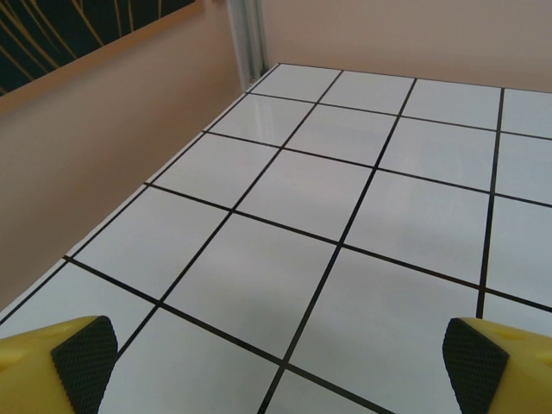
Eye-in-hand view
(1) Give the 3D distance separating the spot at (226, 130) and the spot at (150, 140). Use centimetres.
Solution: Approximately 8.8cm.
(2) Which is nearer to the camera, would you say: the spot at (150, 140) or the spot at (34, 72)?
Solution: The spot at (34, 72).
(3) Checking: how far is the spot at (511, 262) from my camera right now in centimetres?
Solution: Approximately 23.9cm.
